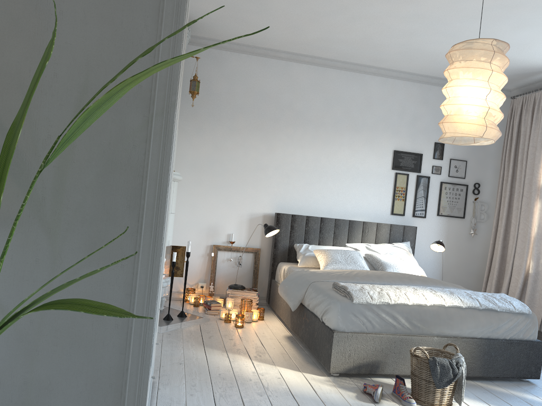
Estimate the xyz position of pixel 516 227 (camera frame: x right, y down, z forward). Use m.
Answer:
(2.70, 0.17, 5.15)

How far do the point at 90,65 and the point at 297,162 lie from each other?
13.3 feet

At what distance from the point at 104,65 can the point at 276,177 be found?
396 cm

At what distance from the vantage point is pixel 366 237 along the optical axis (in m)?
5.33

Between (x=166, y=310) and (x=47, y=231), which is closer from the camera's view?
(x=47, y=231)

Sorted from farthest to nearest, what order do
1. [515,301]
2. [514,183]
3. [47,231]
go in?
1. [514,183]
2. [515,301]
3. [47,231]

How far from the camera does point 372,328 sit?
3.20 metres

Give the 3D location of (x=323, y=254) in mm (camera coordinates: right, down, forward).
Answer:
(515, 419, 4637)

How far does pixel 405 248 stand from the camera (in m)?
5.24

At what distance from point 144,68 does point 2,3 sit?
0.41 m

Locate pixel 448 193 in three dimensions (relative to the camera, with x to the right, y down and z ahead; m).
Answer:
(2.15, -0.22, 5.69)

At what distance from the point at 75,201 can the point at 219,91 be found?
13.1 feet

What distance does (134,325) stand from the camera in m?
1.38

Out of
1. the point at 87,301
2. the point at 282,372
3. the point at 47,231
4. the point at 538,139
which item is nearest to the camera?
the point at 87,301

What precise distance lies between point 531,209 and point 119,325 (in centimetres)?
479

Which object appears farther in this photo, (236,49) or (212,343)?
(236,49)

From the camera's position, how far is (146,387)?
4.55 ft

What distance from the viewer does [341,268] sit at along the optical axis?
14.8ft

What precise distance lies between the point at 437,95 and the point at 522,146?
1.11 metres

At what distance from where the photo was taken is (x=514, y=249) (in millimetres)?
5139

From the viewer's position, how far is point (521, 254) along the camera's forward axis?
199 inches

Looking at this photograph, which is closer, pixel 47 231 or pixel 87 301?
pixel 87 301

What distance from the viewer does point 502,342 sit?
3.40 meters
